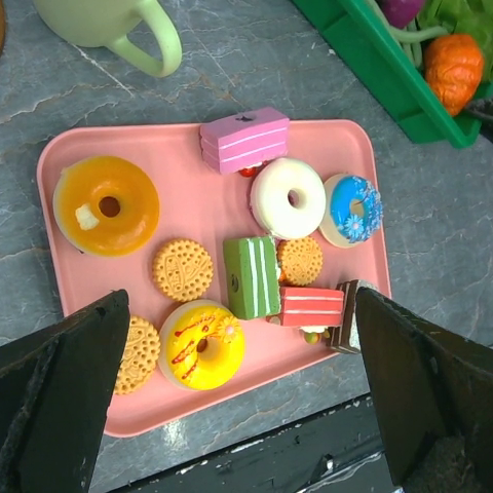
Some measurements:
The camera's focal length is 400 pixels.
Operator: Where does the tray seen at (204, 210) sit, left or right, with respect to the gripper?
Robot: Left
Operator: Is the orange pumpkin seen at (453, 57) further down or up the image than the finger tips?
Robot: Up
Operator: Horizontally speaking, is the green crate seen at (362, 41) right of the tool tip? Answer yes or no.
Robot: Yes
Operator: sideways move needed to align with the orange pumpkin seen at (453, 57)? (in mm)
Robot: 203 millimetres to the right
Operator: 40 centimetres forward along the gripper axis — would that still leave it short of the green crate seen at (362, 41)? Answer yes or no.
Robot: No
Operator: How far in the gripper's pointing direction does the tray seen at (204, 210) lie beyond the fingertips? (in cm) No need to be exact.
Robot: 15 centimetres
